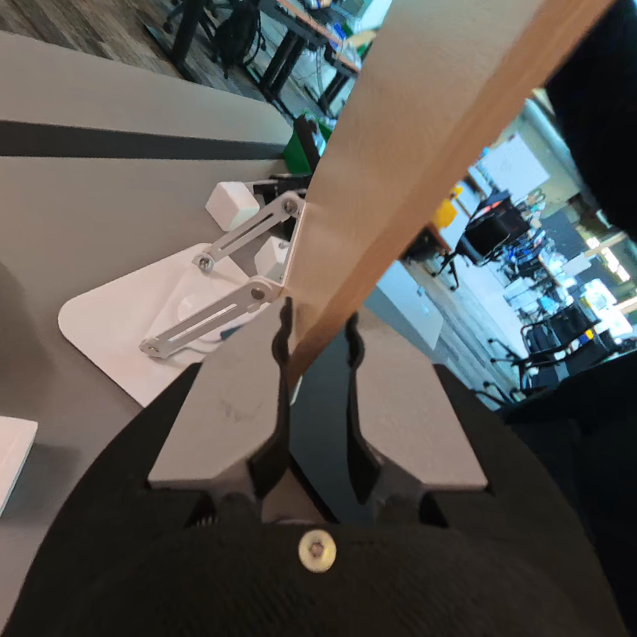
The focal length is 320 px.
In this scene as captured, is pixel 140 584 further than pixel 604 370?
No

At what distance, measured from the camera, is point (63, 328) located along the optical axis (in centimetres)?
27.3

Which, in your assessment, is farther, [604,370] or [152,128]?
[152,128]

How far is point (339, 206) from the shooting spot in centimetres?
13.8

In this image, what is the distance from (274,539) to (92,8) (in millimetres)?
3032

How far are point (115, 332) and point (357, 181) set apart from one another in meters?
0.280

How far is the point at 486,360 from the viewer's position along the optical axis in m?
3.353

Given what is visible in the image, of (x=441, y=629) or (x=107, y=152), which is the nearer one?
(x=441, y=629)

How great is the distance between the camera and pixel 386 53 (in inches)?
5.59

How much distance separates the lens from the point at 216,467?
65mm

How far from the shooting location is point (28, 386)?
0.238 meters

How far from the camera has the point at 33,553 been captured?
194 millimetres

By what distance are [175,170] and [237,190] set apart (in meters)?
0.103

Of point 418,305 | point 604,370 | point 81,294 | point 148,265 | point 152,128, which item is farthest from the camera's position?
point 418,305

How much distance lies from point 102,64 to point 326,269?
0.620 meters

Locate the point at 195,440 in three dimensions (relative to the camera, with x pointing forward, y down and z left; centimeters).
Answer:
(7.1, 2.8, 2.8)

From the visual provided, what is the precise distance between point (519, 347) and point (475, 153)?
5.175 metres

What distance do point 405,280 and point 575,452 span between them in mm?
563

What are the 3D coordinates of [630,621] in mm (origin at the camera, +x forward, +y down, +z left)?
(247, 248, -255)

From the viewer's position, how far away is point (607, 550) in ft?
0.915

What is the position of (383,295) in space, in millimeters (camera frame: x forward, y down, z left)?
(715, -50, -148)

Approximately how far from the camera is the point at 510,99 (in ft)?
0.195

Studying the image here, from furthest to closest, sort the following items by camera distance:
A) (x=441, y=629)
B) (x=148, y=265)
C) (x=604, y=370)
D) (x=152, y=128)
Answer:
(x=152, y=128) → (x=604, y=370) → (x=148, y=265) → (x=441, y=629)
